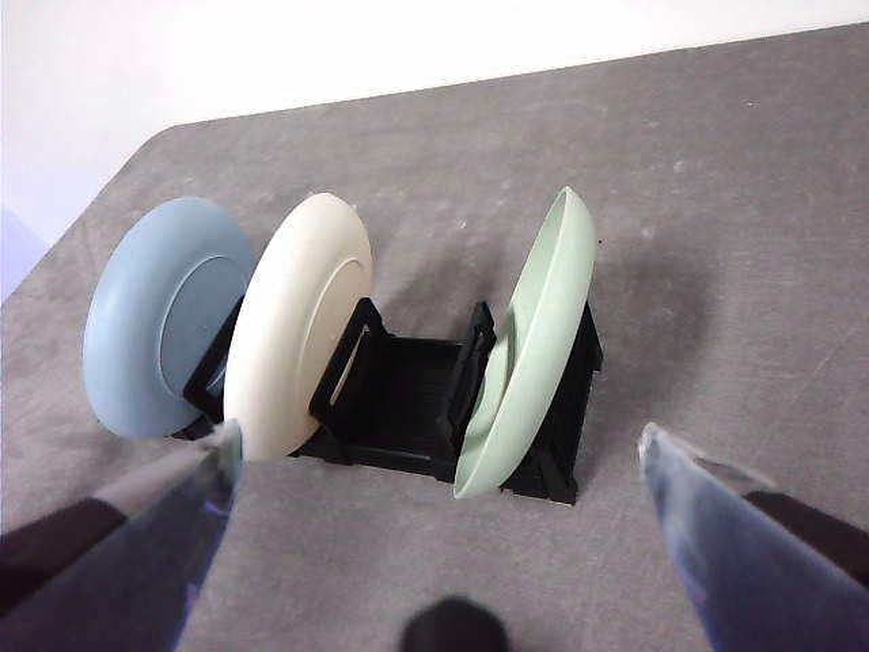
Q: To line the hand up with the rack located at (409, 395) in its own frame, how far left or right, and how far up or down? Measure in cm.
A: The sideways and vertical offset from the gripper's axis to the rack located at (409, 395) is 2.8 centimeters left and 16.3 centimeters down.
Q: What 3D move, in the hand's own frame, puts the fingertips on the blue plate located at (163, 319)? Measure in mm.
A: Shift 194 millimeters left, 79 millimeters down and 283 millimeters forward.
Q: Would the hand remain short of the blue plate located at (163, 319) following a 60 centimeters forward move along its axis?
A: No
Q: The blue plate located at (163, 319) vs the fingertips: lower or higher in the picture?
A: The blue plate located at (163, 319) is higher in the picture.
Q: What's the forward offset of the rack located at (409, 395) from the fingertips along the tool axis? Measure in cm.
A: Something like 32.8 centimeters.
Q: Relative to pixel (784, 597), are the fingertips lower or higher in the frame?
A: In the frame, the fingertips appear higher than pixel (784, 597).
